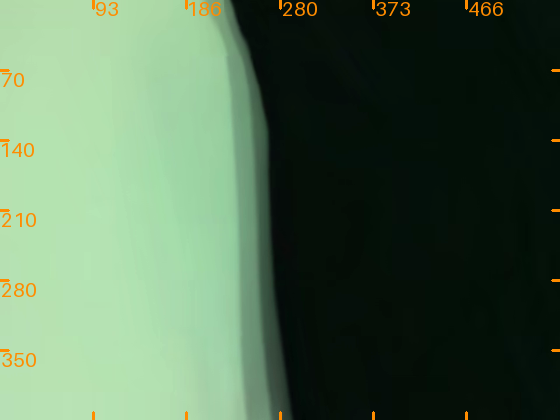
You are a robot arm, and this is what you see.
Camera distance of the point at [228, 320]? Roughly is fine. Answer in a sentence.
The distance from the camera to the point at [228, 320] is 20 cm.
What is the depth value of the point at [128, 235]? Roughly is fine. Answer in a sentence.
The depth of the point at [128, 235] is 19 cm.
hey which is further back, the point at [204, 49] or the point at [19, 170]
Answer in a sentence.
For the point at [204, 49] versus the point at [19, 170], the deeper object is the point at [204, 49].
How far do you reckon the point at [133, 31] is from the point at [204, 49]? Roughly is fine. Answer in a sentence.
The point at [204, 49] lies at a distance from the point at [133, 31] of about 3 cm.
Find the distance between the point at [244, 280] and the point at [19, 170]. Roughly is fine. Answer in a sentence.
As the crow flies, the point at [244, 280] to the point at [19, 170] is 9 cm.
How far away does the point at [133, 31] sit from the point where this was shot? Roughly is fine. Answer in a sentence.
From the lens, the point at [133, 31] is about 22 cm away.
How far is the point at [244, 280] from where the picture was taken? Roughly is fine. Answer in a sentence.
The camera depth at the point at [244, 280] is 21 cm.
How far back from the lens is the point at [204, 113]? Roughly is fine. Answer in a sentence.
The depth of the point at [204, 113] is 23 cm.
